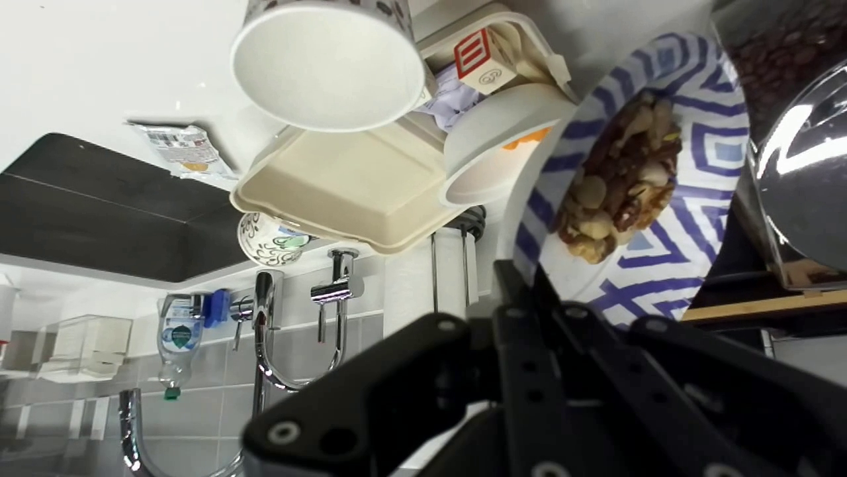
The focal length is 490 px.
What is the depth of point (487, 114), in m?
0.37
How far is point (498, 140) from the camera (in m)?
0.35
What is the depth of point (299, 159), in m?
0.48
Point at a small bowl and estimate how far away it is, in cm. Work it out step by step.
Location: (272, 244)
Opposite edges: (238, 228), (299, 257)
Size in pixels = sqrt((299 - 238)^2 + (257 - 228)^2) = 68 px
Actual size: about 8.2 cm
Depth = focal length * actual size / size in pixels = 490 * 8.2 / 68 = 59.1 cm
